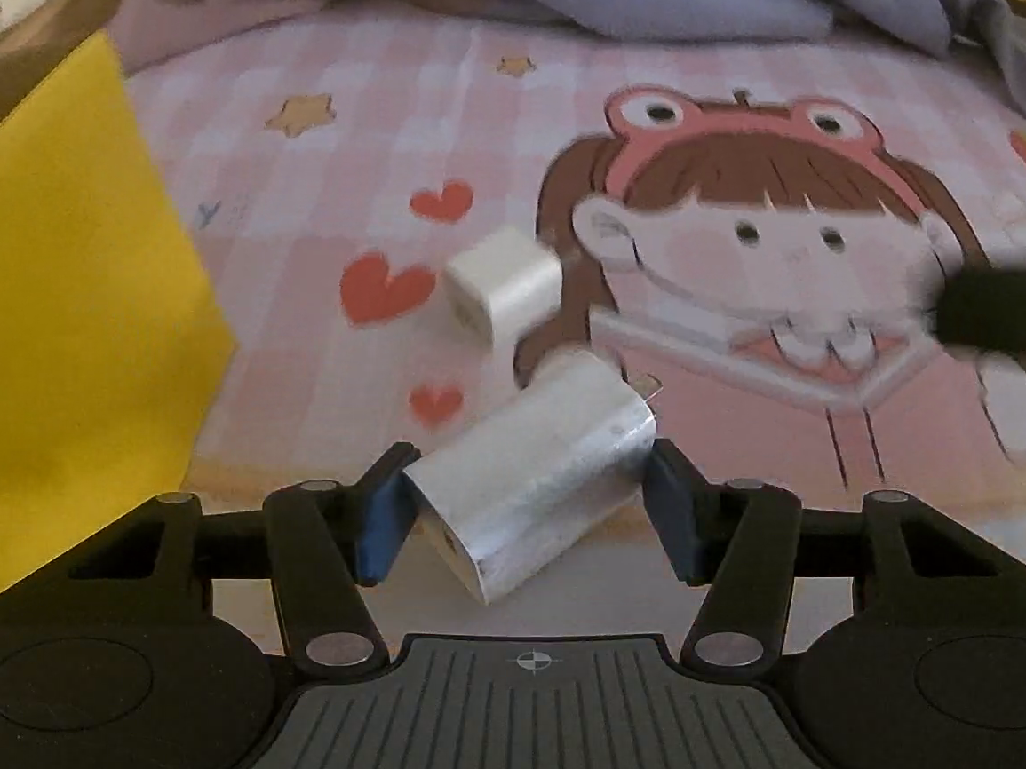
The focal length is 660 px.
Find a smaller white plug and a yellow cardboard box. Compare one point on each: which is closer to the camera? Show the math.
Smaller white plug: at (505, 287), depth ~ 19.4 cm
Yellow cardboard box: at (3, 322), depth ~ 10.0 cm
Comparison: 10.0 < 19.4
Closer to the camera: yellow cardboard box
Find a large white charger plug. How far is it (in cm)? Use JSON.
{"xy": [536, 473], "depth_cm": 12.4}
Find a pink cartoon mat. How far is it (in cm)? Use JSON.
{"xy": [713, 109], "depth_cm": 30.1}
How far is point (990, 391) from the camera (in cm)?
19.7
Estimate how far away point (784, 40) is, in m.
0.35
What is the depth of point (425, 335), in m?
0.21
